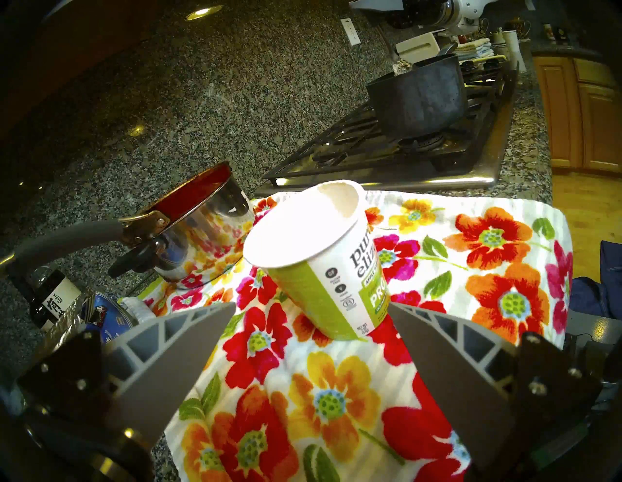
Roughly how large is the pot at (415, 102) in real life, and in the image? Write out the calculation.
True size ≈ 13.7 cm
Opposite edges: (375, 116), (463, 83)
Size in pixels = sqrt((463 - 375)^2 + (116 - 83)^2) = 94 px
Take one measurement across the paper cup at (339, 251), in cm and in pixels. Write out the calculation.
True size ≈ 6.6 cm
Opposite edges: (292, 300), (367, 223)
Size in pixels = sqrt((367 - 292)^2 + (300 - 223)^2) = 107 px
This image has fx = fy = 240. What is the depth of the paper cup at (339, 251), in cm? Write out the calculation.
Depth = focal length * true size / size in pixels = 240 * 6.6 / 107 = 14.8 cm
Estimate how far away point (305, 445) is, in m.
0.125
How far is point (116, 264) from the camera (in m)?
0.254
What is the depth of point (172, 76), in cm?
47.5
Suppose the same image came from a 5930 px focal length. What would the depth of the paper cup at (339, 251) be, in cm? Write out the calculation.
Depth = focal length * true size / size in pixels = 5930 * 6.6 / 107 = 365.8 cm
